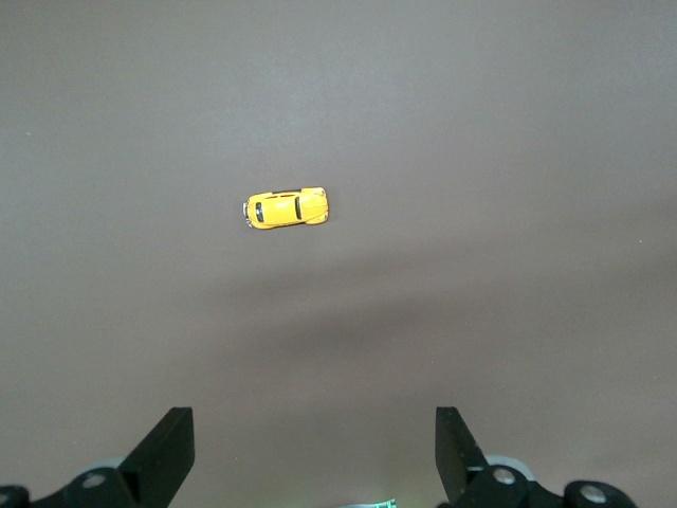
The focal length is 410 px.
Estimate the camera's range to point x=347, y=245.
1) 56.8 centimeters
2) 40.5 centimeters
1
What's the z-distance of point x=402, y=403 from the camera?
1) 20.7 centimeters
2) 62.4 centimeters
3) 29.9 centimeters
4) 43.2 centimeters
2
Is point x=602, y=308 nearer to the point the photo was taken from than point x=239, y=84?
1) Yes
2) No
2
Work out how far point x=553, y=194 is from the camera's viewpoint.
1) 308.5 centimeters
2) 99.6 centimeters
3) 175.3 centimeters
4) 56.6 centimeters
4
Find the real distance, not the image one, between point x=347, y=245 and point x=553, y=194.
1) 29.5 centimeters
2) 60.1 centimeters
1
